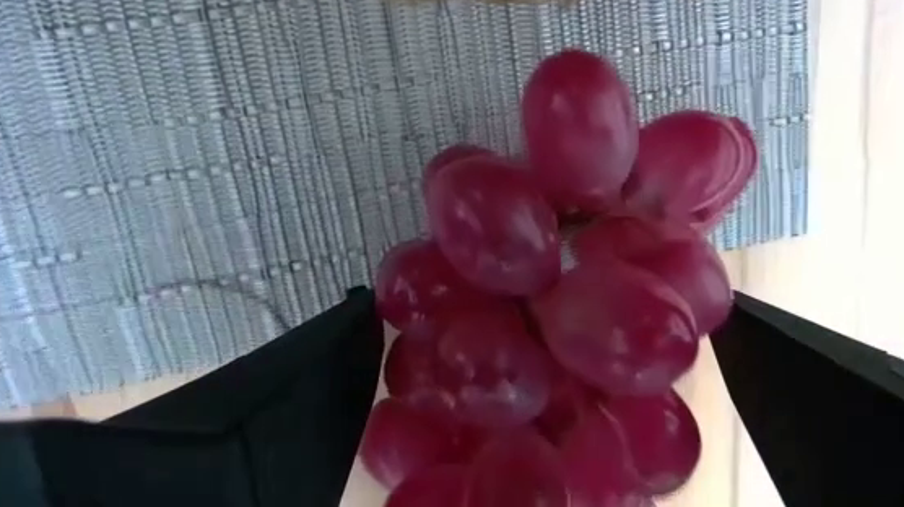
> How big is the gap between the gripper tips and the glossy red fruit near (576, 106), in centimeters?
Estimated at 4.4 cm.
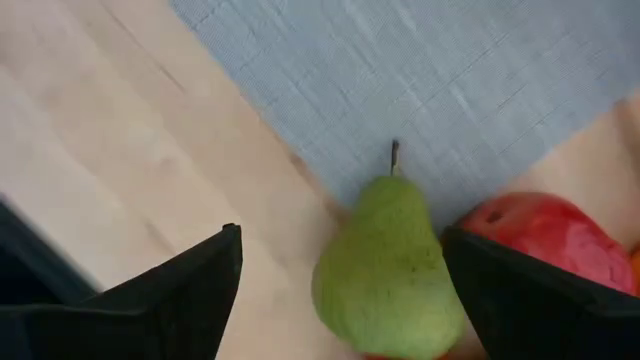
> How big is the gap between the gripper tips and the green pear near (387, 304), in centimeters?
Estimated at 5.0 cm.
